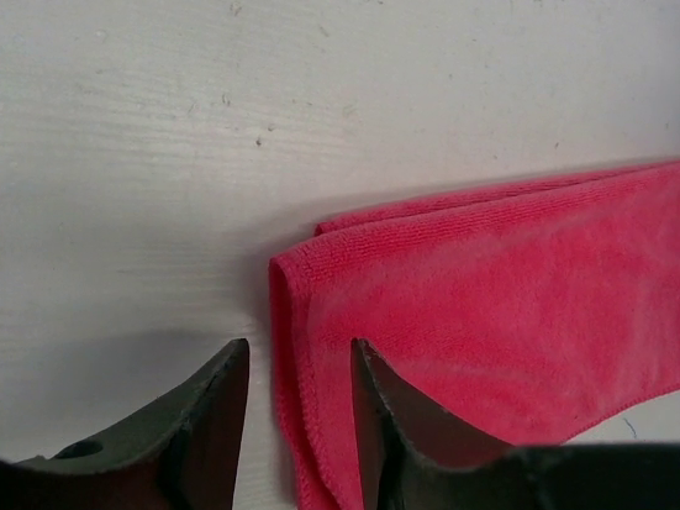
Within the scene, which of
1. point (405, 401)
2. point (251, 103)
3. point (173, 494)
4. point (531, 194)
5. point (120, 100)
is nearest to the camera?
point (173, 494)

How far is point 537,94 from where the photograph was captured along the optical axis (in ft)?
0.790

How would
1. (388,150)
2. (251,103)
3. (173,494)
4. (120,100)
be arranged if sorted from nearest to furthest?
(173,494), (120,100), (251,103), (388,150)

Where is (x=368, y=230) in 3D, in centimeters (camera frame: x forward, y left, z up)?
(17.9, -1.0, 0.9)

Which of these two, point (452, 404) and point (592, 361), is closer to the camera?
point (452, 404)

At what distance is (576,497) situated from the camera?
3.2 cm

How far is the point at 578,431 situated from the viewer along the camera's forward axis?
26.8 centimetres

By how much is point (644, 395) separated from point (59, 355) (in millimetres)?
316

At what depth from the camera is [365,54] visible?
0.191 m

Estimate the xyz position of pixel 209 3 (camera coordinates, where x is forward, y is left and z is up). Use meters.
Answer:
(0.160, 0.044, 0.084)

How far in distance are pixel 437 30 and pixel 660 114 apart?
6.91 inches

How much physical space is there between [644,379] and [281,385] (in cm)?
23.6

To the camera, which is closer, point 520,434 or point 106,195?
point 106,195

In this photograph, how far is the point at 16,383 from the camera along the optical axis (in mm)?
146

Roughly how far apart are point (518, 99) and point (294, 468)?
19.9cm

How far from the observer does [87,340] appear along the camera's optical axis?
0.507ft

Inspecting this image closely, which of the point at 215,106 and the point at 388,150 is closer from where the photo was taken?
the point at 215,106

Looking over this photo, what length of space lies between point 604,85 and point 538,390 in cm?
16.8

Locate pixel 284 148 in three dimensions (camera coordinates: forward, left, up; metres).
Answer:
(0.180, 0.021, 0.040)

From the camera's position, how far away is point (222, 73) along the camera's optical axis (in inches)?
6.51

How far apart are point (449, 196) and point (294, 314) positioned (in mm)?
92

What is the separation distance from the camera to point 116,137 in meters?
0.151

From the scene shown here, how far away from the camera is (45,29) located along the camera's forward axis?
0.139m
